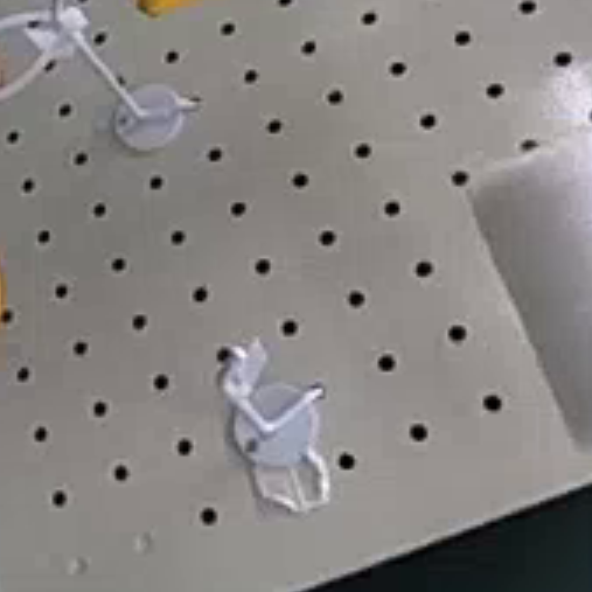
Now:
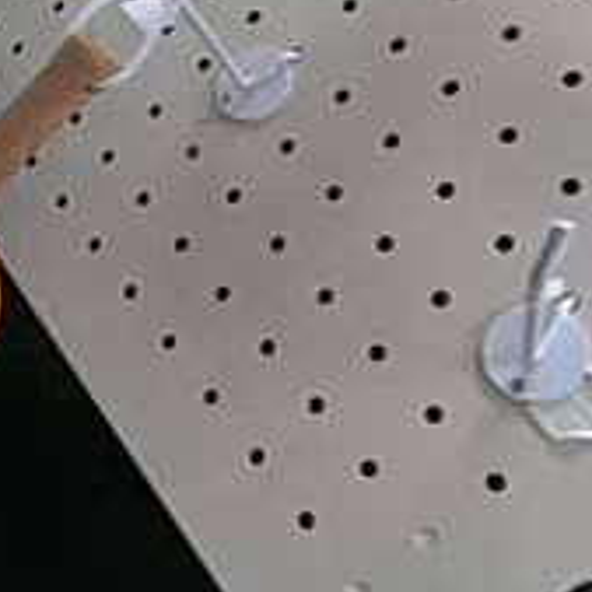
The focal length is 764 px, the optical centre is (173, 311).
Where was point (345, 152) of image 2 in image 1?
[198, 205]
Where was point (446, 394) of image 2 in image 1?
[199, 433]
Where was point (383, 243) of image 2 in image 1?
[199, 294]
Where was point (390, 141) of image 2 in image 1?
[236, 209]
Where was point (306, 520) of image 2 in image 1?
[59, 498]
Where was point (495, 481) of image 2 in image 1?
[209, 515]
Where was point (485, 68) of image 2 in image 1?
[332, 173]
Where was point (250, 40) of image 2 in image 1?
[161, 76]
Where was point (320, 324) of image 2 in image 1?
[127, 344]
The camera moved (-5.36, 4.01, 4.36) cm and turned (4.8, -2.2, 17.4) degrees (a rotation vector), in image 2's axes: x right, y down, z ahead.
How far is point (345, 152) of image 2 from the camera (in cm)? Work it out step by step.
Match in image 1: (198, 205)
Lens distortion: small
With the camera's turn undone = (198, 205) rotated by (-4.8, 2.2, -17.4) degrees = (204, 262)
Disparity in x = 204 - 345 = -141 px
Pixels from centre = 204 - 173 = 31 px
Depth = (focal length · move right - pixels from centre · move ahead) / disparity = (764 · (-5.36) - 31 · 4.36) / (-141) = (-4095.04 - 135.16) / (-141) = -4230.2 / (-141) = 30.0 cm
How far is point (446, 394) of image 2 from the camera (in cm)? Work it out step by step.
Match in image 1: (199, 433)
Lens distortion: small
With the camera's turn undone = (199, 433) rotated by (-4.8, 2.2, -17.4) degrees = (274, 481)
Disparity in x = 274 - 446 = -172 px
Pixels from centre = 274 - 173 = 101 px
Depth = (focal length · move right - pixels from centre · move ahead) / disparity = (764 · (-5.36) - 101 · 4.36) / (-172) = (-4095.04 - 440.36) / (-172) = -4535.4 / (-172) = 26.4 cm
